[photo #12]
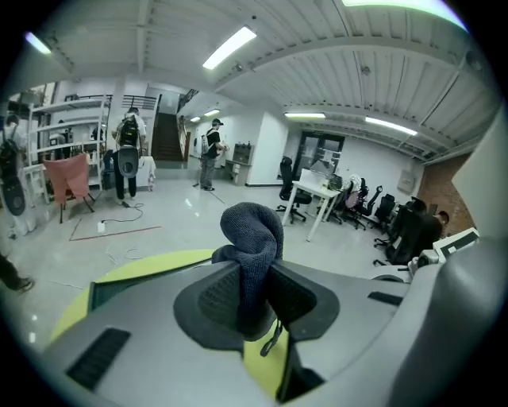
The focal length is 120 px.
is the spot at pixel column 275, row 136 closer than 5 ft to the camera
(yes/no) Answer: no
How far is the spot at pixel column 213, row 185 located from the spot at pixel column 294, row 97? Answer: 11.6 ft
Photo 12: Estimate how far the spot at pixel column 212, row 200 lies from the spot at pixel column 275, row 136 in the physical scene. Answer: 10.5 ft
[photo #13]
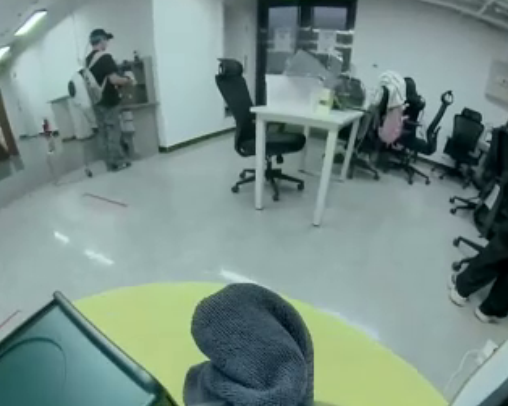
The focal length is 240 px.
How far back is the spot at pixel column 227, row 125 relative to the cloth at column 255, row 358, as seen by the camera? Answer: 15.5 ft
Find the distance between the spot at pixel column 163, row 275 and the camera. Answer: 4.4 ft
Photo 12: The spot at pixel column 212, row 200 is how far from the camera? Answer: 7.8 ft
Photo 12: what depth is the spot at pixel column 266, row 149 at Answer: 12.6 ft
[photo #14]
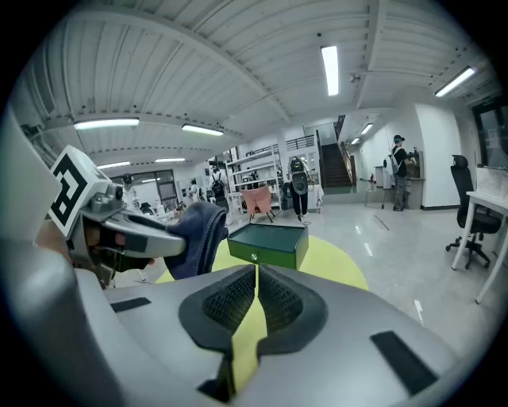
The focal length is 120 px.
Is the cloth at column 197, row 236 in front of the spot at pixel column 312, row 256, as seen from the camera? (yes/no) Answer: yes
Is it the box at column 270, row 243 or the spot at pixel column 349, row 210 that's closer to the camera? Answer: the box at column 270, row 243
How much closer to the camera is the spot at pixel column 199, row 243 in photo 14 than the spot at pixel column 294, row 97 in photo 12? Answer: 8.7 ft
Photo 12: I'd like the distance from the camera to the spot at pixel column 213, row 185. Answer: 10.8 ft
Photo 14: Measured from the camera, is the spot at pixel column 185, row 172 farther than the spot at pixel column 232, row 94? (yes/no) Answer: yes
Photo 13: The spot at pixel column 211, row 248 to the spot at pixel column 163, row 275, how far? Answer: 1.2 ft
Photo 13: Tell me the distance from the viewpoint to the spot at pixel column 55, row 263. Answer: 4.7 ft
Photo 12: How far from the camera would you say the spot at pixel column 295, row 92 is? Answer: 8.2 ft
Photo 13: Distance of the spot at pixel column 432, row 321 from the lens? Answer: 3.5 ft
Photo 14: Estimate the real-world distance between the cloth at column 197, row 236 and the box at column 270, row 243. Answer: 0.8 ft
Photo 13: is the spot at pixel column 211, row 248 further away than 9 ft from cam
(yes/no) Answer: no
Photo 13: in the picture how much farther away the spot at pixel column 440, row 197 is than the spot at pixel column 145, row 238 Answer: 3.6 ft
